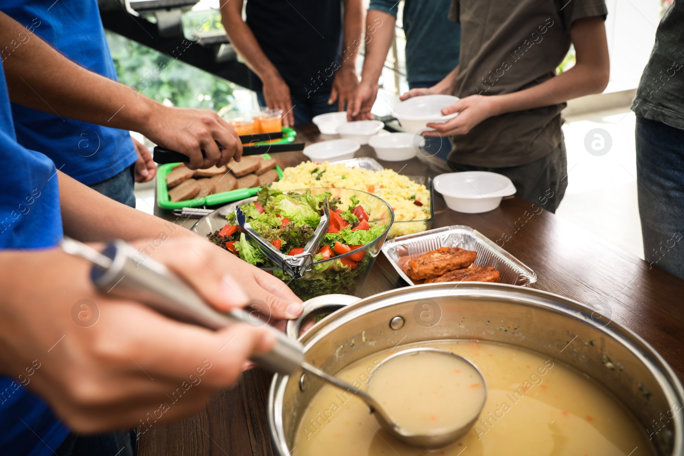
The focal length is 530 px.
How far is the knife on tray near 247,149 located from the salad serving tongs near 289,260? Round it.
37 cm
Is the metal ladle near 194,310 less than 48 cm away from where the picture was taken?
Yep
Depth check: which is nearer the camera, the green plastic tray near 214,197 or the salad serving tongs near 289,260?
The salad serving tongs
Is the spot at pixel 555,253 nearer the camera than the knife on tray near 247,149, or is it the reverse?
The spot at pixel 555,253
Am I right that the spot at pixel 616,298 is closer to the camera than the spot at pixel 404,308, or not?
Nope
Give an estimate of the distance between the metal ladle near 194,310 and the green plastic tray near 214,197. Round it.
78 cm
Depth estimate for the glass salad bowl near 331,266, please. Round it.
65 cm
